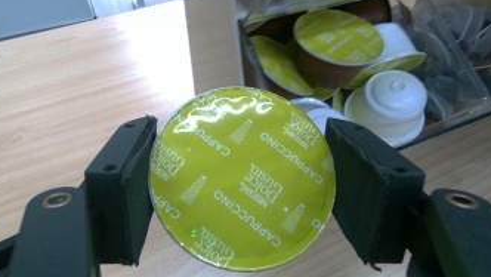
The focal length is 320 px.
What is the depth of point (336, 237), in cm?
21.5
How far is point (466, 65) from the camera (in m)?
0.215
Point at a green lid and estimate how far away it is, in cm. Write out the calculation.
Pixel: (243, 178)
Edges: (150, 179), (334, 179)
Apparent size = 334 − 150 = 184 px
Actual size ≈ 4.8 cm
Distance = focal length × actual size / apparent size = 320 × 4.8 / 184 = 8.3 cm
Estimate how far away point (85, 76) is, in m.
0.350
